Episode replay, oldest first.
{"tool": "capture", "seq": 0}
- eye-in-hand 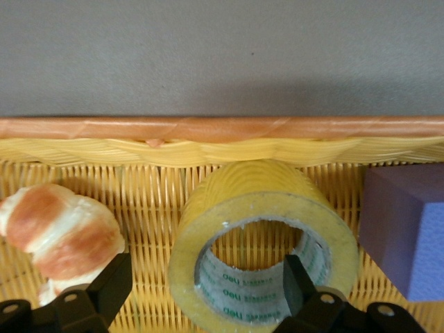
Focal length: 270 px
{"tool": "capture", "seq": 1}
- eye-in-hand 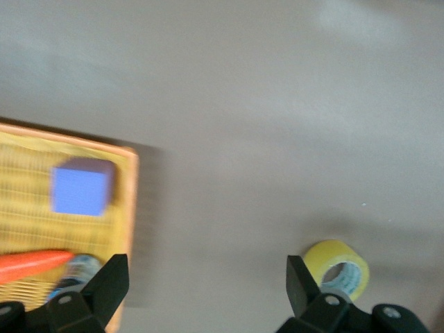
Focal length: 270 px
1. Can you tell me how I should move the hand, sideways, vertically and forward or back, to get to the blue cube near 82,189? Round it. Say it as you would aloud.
Left seventeen centimetres, then up two centimetres, then forward seventeen centimetres
